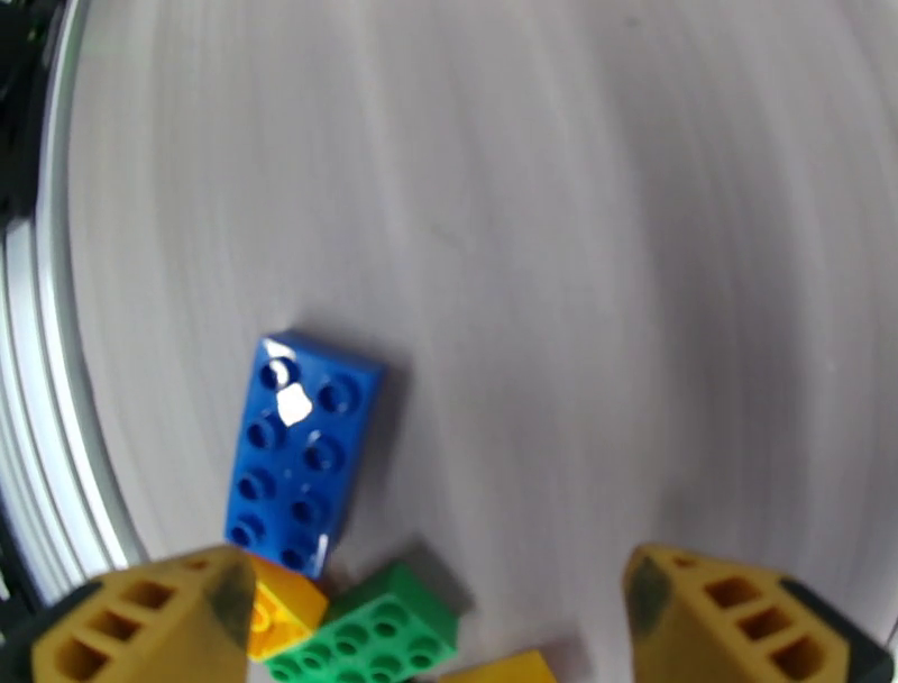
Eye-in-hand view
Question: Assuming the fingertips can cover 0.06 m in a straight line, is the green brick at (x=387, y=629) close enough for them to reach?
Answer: Yes.

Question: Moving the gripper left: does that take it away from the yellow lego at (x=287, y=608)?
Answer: No.

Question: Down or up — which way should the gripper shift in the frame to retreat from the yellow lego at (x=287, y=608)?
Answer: Up.

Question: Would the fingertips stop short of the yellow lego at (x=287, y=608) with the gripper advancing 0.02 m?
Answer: No.

